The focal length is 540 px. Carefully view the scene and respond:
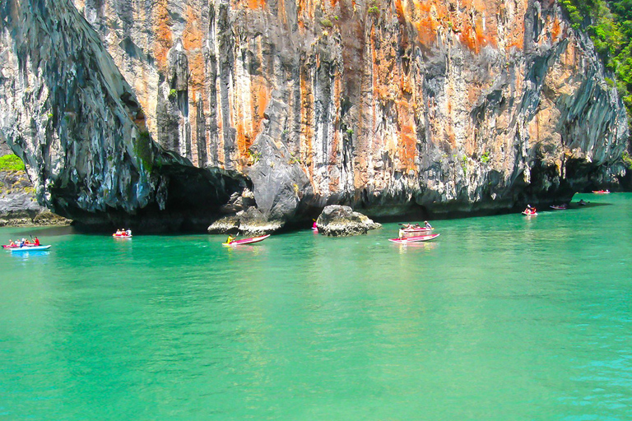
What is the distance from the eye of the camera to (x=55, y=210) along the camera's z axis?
3941cm

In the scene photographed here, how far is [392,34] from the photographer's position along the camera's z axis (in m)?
39.6

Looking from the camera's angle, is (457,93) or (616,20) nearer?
(457,93)

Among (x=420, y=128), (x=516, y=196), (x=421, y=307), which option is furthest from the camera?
(x=516, y=196)

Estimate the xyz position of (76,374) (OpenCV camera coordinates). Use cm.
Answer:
(-571, 392, 1280)

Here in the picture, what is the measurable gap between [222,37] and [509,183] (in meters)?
27.7

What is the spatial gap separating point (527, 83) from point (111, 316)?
1598 inches

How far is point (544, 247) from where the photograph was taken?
94.1ft

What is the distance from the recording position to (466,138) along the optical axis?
145 ft

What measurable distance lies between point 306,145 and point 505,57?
2013 cm

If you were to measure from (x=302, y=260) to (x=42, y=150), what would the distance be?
61.3ft

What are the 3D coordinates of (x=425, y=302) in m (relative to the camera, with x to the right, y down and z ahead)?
(3.67, 3.09, 18.03)

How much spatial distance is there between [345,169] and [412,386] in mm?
27296

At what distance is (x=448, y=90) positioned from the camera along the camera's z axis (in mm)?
43062

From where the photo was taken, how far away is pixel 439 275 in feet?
72.3

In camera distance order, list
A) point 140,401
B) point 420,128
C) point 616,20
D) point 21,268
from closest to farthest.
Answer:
point 140,401 → point 21,268 → point 420,128 → point 616,20

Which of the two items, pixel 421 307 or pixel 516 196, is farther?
pixel 516 196

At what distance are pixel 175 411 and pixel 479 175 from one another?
38161mm

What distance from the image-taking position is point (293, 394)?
1155cm

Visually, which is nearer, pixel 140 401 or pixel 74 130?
pixel 140 401

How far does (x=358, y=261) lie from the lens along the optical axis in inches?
1008

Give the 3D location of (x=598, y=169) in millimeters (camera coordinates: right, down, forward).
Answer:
(31460, -4533, 59625)

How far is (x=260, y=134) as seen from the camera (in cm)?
3450
